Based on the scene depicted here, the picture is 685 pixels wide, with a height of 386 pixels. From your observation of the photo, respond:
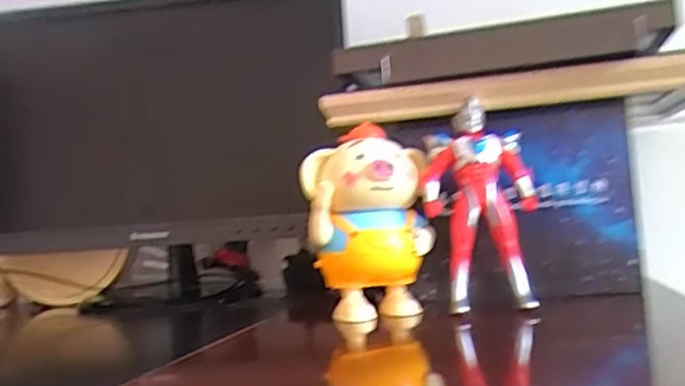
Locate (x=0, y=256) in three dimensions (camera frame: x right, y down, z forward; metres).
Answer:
(-0.429, 0.079, 0.840)

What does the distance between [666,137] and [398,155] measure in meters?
0.36

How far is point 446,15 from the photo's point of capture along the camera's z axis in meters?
1.15

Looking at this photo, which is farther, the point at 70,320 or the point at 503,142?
the point at 70,320

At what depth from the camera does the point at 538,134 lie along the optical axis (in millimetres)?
585

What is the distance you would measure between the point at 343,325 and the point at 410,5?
0.63 metres

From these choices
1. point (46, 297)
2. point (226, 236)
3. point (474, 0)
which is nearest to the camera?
point (226, 236)

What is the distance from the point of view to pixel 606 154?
582 millimetres

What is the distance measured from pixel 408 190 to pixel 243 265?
14.80 inches

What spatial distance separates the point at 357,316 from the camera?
54.5 cm

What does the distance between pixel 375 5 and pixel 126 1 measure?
335mm

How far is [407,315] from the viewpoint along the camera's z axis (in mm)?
544

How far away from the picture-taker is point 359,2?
2.931 ft

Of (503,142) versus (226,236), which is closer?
(503,142)

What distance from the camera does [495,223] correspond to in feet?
1.74

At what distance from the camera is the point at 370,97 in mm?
590

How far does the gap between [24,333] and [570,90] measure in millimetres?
788

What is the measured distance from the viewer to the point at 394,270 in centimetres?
53.8

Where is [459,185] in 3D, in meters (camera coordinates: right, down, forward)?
(0.095, -0.006, 0.545)

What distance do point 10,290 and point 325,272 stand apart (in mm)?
571

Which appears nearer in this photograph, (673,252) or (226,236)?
(673,252)

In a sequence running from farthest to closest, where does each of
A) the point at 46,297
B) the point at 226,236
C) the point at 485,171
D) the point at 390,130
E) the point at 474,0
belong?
the point at 474,0, the point at 46,297, the point at 226,236, the point at 390,130, the point at 485,171

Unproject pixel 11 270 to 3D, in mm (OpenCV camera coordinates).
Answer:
(-425, 100, 860)
